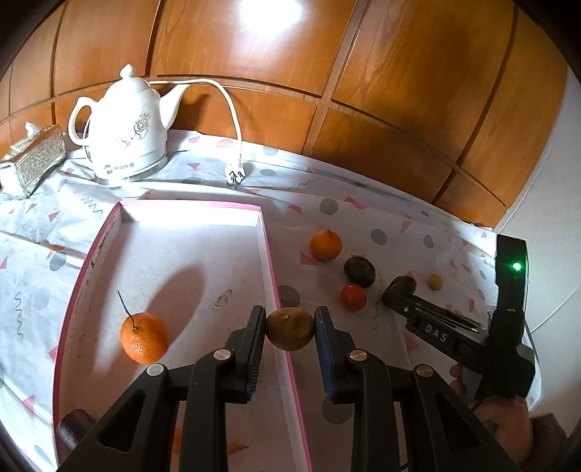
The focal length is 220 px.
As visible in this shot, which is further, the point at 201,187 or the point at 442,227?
the point at 442,227

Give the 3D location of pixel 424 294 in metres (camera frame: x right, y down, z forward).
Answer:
(0.216, 0.065, 0.304)

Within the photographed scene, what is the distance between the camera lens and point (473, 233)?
20.28 inches

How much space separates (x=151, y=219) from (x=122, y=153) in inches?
5.61

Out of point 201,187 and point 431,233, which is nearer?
point 201,187

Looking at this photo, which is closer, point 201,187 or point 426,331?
point 426,331

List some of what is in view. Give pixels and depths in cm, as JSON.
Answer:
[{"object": "orange", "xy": [144, 338], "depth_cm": 12.5}, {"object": "pink tray", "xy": [266, 263], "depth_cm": 22.1}, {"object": "brownish-green fruit", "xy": [289, 329], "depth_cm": 9.6}]

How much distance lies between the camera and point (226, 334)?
18.0cm

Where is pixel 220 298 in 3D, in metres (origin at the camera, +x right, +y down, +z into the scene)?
(-0.065, 0.043, 0.201)

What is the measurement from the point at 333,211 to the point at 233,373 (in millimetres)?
323

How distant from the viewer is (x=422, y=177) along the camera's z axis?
47.6 centimetres

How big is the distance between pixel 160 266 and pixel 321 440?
22.4 cm

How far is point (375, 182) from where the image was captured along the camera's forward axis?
1.554 feet

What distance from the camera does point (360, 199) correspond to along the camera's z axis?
0.428 m

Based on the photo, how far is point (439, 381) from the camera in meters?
0.052

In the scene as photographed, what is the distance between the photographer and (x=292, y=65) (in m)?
0.311

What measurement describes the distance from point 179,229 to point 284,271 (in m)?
0.136

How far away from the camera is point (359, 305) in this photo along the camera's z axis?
9.22 inches
